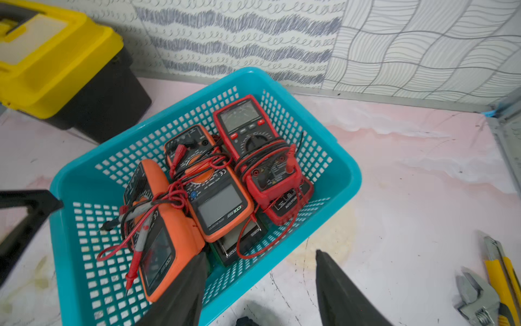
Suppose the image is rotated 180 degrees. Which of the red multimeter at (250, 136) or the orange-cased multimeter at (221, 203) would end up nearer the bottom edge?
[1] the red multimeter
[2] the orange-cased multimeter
1
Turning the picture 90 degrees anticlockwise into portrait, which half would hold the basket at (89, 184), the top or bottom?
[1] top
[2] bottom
2
